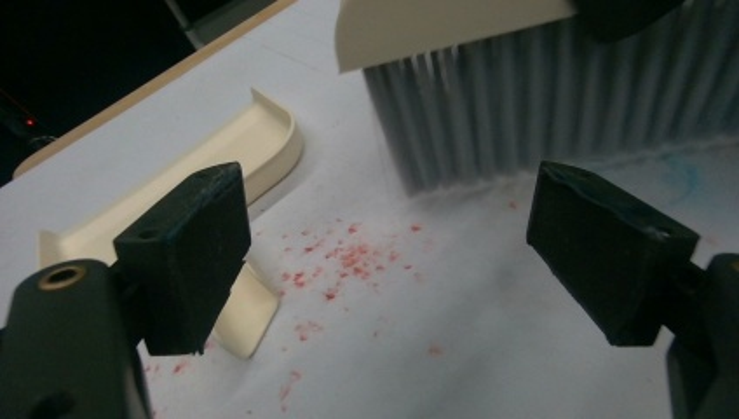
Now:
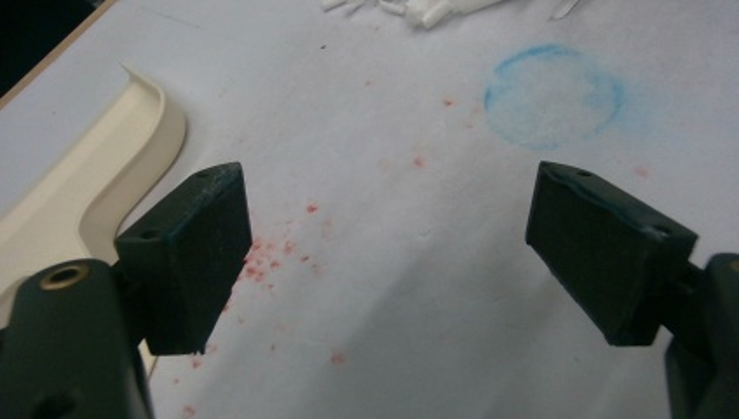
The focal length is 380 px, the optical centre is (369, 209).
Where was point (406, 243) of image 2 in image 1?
[500, 267]
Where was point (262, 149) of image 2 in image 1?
[371, 174]
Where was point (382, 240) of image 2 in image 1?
[478, 261]
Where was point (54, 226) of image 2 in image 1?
hidden
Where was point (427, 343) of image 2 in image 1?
[516, 348]
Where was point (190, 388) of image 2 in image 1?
[297, 357]
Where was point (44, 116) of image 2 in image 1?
[168, 118]
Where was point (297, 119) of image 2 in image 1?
hidden
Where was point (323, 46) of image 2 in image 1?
hidden
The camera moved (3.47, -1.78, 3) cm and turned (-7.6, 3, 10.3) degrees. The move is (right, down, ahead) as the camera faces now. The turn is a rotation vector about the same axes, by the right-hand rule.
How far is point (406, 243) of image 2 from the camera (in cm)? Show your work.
Match in image 1: (500, 267)
Lens distortion: small
Corrected for the turn = (500, 267) rotated by (7.6, -3, -10.3) degrees = (481, 194)
Parallax in x = 481 - 406 = 75 px
Pixels from centre = 481 - 369 = 112 px
Depth = (focal length * move right - pixels from centre * move ahead) / parallax = (380 * 3.47 - 112 * 3) / 75 = (1318.6 - 336) / 75 = 982.6 / 75 = 13.1 cm
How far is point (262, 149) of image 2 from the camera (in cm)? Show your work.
Match in image 1: (371, 174)
Lens distortion: small
Corrected for the turn = (371, 174) rotated by (7.6, -3, -10.3) degrees = (340, 124)
Parallax in x = 340 - 262 = 78 px
Pixels from centre = 340 - 369 = -29 px
Depth = (focal length * move right - pixels from centre * move ahead) / parallax = (380 * 3.47 - (-29) * 3) / 78 = (1318.6 - (-87)) / 78 = 1405.6 / 78 = 18.0 cm
